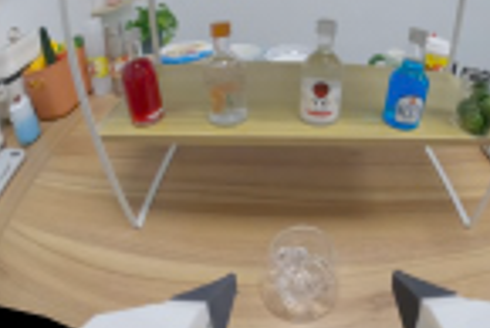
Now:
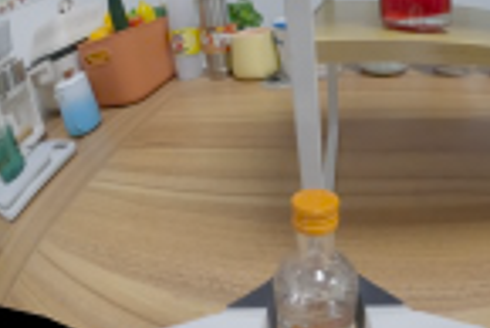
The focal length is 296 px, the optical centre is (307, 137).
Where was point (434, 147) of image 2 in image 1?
[236, 159]
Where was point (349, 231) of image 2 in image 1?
[159, 212]
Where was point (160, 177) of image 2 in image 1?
[74, 177]
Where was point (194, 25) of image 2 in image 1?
[102, 54]
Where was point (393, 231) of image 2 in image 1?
[181, 214]
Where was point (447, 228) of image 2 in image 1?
[214, 215]
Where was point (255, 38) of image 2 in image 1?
hidden
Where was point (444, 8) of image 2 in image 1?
[154, 111]
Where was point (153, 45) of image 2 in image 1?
[74, 71]
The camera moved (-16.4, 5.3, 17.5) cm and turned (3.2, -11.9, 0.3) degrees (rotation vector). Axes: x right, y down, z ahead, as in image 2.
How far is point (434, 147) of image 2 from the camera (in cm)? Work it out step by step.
In image 1: (236, 159)
Lens distortion: too large to triangulate
Estimated depth ≈ 32.4 cm
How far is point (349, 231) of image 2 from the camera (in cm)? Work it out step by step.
In image 1: (159, 212)
Lens distortion: too large to triangulate
Estimated depth ≈ 23.0 cm
